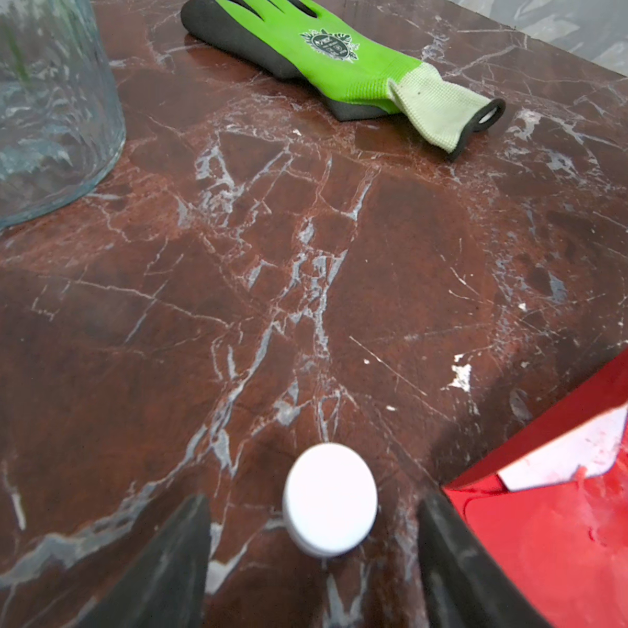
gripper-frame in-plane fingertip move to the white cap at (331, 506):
Right 4 mm, up 8 mm
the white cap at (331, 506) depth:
87 mm
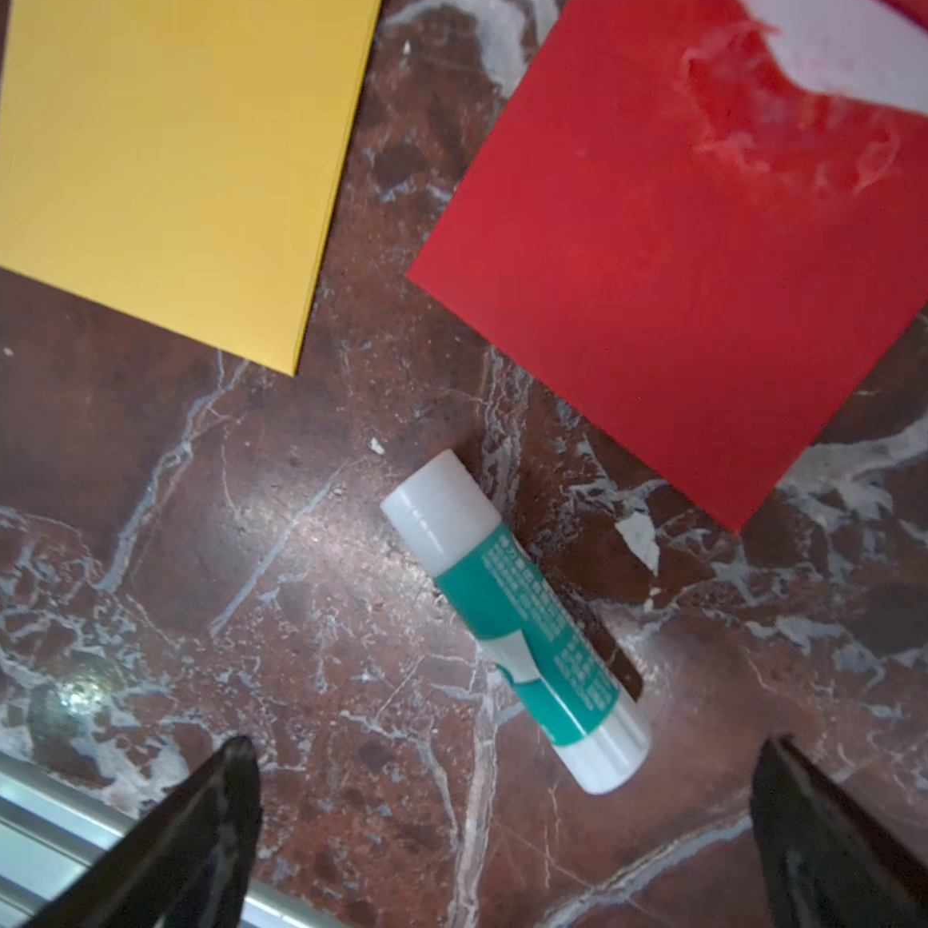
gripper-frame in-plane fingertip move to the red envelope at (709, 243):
Right 50 mm, up 71 mm
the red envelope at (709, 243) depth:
133 mm
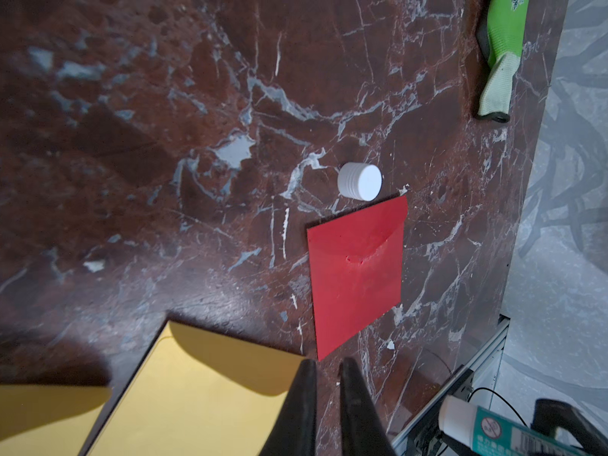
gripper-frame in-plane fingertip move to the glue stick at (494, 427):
Right 96 mm, down 76 mm
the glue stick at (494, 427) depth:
148 mm
